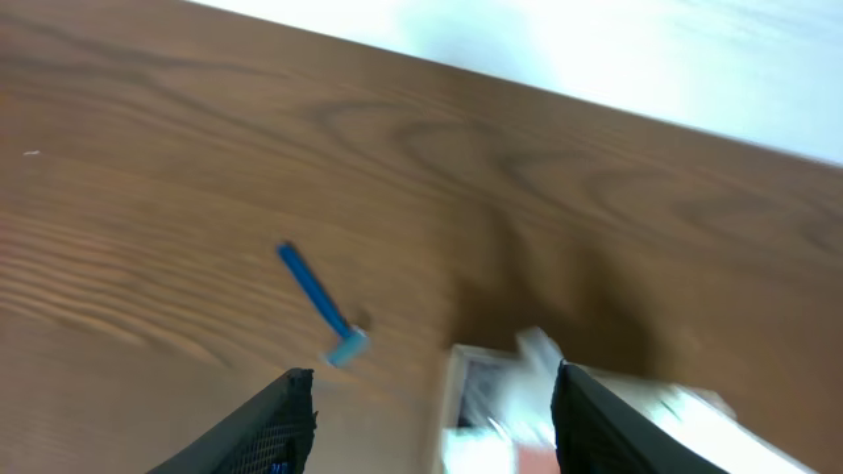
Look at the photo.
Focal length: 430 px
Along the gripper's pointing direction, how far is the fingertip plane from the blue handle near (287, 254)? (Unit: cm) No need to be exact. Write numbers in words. twenty-seven centimetres
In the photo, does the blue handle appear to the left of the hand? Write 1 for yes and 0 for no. 1
